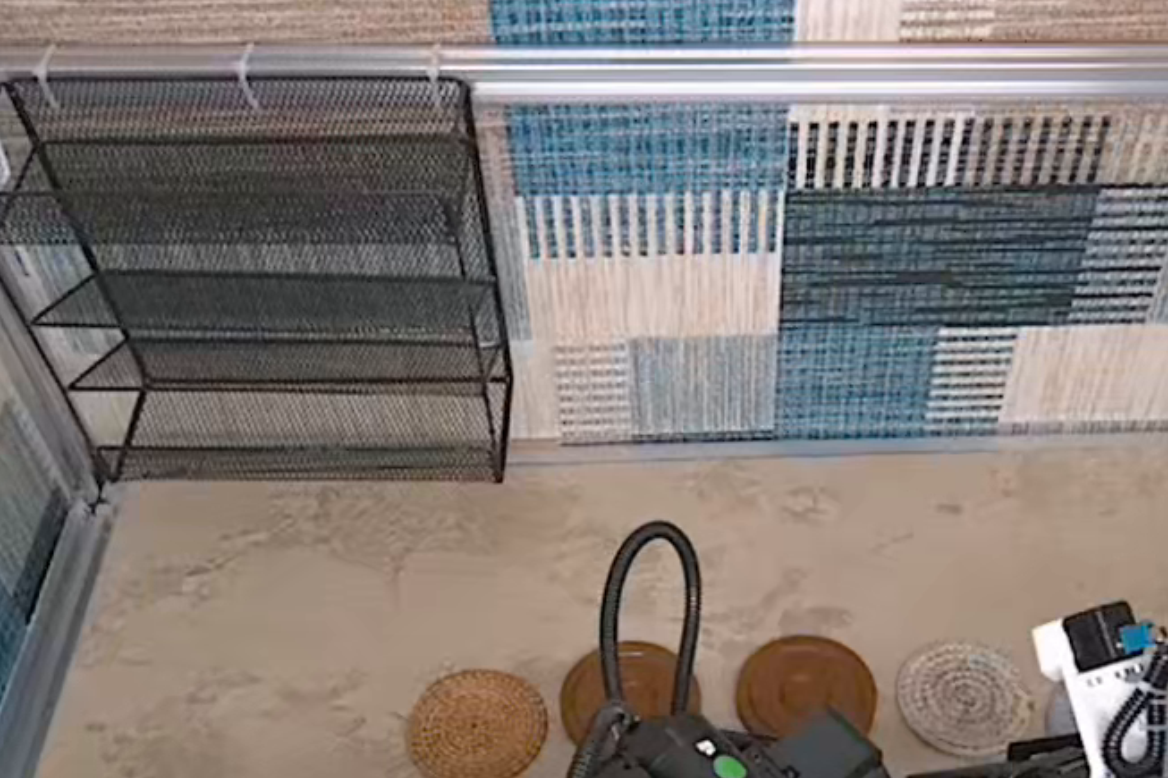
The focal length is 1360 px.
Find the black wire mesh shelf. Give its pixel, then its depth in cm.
(213, 269), 111.1 cm
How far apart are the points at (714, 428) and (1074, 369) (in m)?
0.327
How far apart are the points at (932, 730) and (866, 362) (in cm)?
35.5
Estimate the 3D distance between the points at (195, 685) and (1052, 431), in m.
0.787
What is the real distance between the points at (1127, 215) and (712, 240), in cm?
33.4
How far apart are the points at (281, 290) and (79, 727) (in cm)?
38.9
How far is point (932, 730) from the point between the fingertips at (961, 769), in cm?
23.4
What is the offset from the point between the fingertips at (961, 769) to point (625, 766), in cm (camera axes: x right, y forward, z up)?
-18.9, -21.0, 3.1
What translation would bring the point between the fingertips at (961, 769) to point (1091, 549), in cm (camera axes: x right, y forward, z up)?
18.9, 37.3, 13.9
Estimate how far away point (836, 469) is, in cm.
124.8
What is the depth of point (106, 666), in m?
1.090
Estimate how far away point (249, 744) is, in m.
1.049
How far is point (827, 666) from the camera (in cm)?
107.2
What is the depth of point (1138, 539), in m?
1.192
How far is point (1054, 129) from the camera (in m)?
1.032
